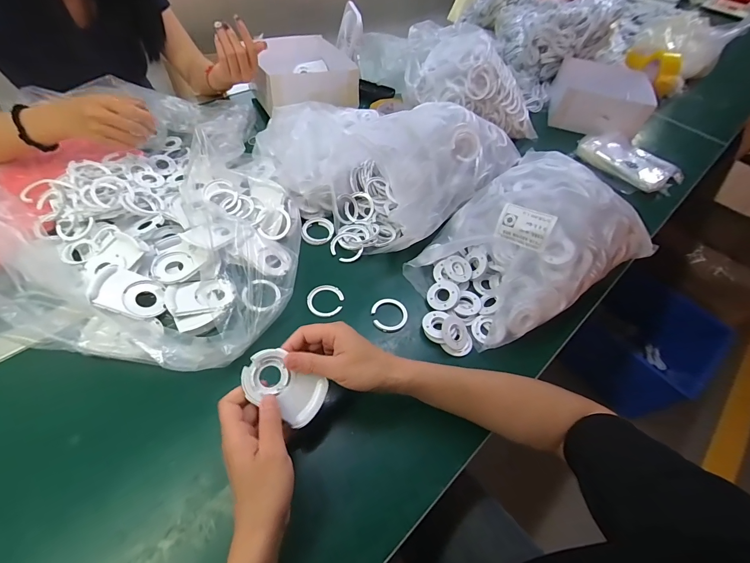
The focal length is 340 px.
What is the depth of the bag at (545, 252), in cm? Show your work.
Edges: (439, 341), (638, 213)
Actual size ≈ 35.4 cm
Size in pixels = √((638 − 439)² + (341 − 213)²) = 237 px
Distance from the camera = focal length × actual size / size in pixels = 340 × 35.4 / 237 = 50.8 cm
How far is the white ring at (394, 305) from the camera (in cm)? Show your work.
Edges: (370, 314), (408, 314)
Actual size ≈ 5.4 cm
Size in pixels = 408 − 370 = 38 px
Distance from the camera = focal length × actual size / size in pixels = 340 × 5.4 / 38 = 48.3 cm
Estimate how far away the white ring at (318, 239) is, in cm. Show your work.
Edges: (301, 231), (334, 231)
Actual size ≈ 5.7 cm
Size in pixels = 334 − 301 = 33 px
Distance from the camera = focal length × actual size / size in pixels = 340 × 5.7 / 33 = 58.7 cm
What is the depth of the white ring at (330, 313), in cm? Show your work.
Edges: (306, 300), (344, 300)
Actual size ≈ 5.6 cm
Size in pixels = 344 − 306 = 38 px
Distance from the camera = focal length × actual size / size in pixels = 340 × 5.6 / 38 = 50.1 cm
